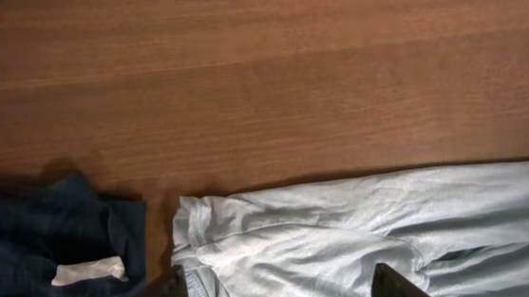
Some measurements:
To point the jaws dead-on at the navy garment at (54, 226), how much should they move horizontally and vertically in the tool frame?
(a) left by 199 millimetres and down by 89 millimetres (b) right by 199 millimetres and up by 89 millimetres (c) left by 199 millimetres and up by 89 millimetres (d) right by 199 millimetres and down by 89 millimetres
a
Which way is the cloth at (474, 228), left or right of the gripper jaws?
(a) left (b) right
b
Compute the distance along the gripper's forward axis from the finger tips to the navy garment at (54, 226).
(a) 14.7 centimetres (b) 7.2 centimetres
a
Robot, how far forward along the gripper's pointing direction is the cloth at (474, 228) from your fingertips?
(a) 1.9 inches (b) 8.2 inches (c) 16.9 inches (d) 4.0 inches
b
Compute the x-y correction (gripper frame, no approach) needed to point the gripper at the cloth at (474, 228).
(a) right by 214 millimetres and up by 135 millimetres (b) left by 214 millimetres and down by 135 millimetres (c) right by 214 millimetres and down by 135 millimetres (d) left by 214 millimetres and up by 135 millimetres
c
